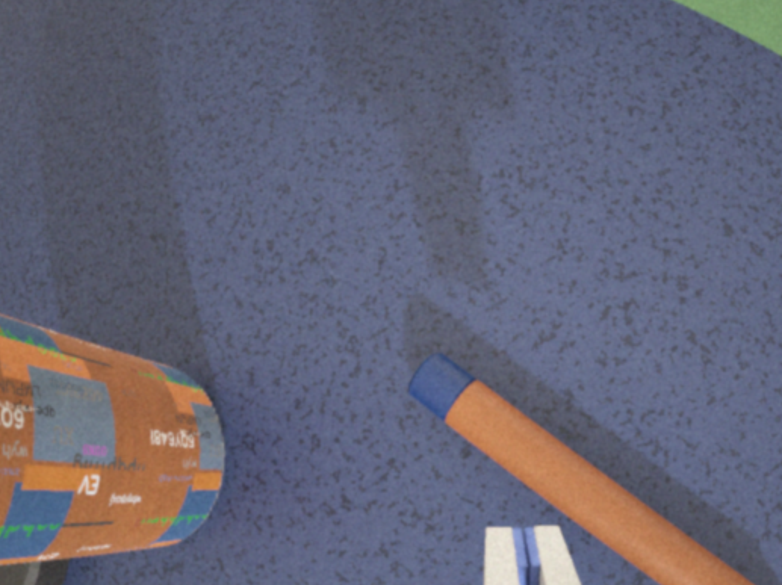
What's the left-right and up-down distance between where the gripper is pointing and the can, in centimeters?
Left by 10.8 cm / up by 2.9 cm.
How much approach distance remains between the fingertips and the marker, in centimeters?
Approximately 3.6 cm.
After going 20 cm forward, am I still short of the spot at (271, 470)? (yes/no)
No.
how far till the fingertips are even with the spot at (519, 40)
Report lengths in centimeters.
Approximately 11.9 cm.
Does the marker lie on the left-hand or right-hand side of the gripper?
Right.
Which direction, up or down in its own view, must the hand go to point right at the spot at (519, 40)?
Up.
Which way is the spot at (271, 470), left or right of the gripper jaws?
Left.
